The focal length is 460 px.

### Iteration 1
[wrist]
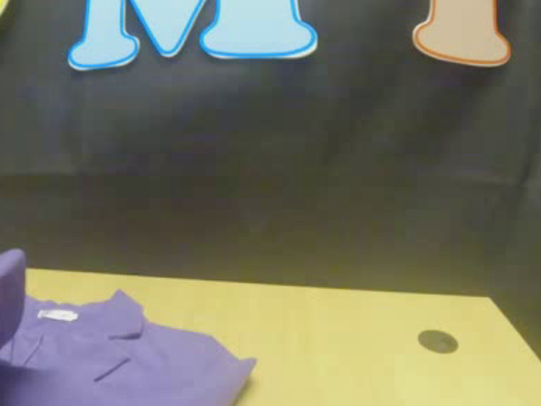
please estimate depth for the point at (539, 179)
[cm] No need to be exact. roughly 58 centimeters
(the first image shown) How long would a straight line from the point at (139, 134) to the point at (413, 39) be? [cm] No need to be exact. roughly 39 centimeters

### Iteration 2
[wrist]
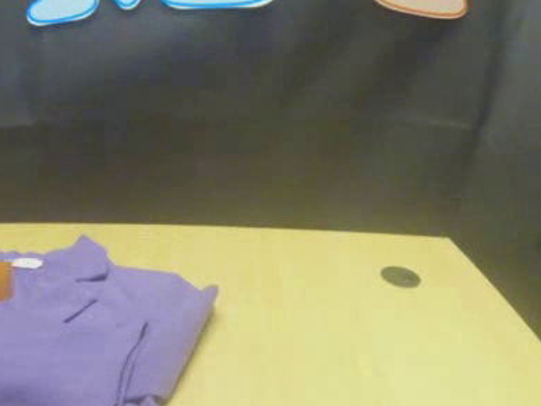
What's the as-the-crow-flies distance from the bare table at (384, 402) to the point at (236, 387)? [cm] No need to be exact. roughly 13 centimeters
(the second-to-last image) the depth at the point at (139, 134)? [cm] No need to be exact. roughly 59 centimeters

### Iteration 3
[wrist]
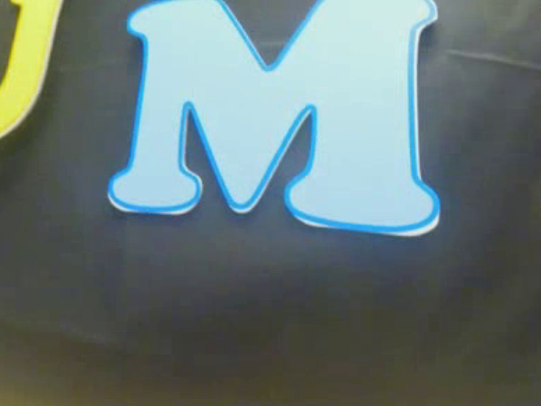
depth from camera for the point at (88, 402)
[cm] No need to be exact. roughly 48 centimeters
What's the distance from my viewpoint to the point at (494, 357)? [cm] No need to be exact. roughly 43 centimeters
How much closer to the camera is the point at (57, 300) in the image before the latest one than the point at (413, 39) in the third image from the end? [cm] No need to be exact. 12 centimeters
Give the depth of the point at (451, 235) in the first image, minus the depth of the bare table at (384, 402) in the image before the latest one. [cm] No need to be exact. 30 centimeters
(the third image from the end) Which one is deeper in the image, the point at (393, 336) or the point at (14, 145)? the point at (14, 145)
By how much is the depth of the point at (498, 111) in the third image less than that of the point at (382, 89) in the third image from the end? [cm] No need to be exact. 16 centimeters
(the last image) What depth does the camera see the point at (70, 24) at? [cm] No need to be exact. roughly 49 centimeters
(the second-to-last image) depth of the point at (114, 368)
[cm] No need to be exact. roughly 31 centimeters
